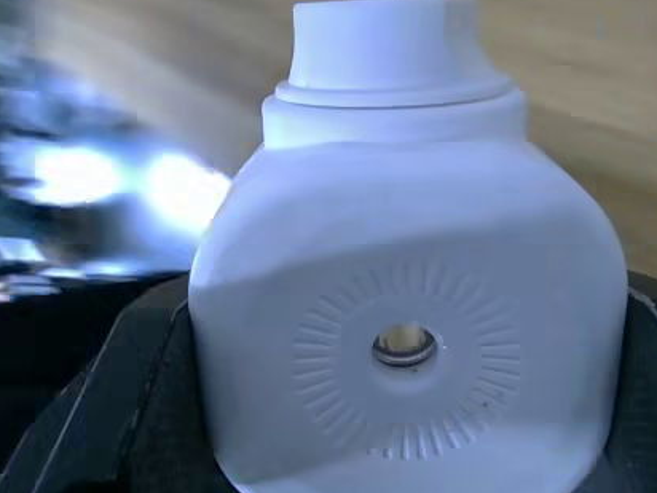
Point (342,308) sits 78 mm from the camera.
The actual distance between point (193,367) and point (402,362) is close to 28 mm.
Point (418,58) is at a depth of 75 mm.
Of point (32,445) and point (402,362), the one farther from the camera is point (402,362).
Point (32,445) and point (445,369) are 49 mm apart.
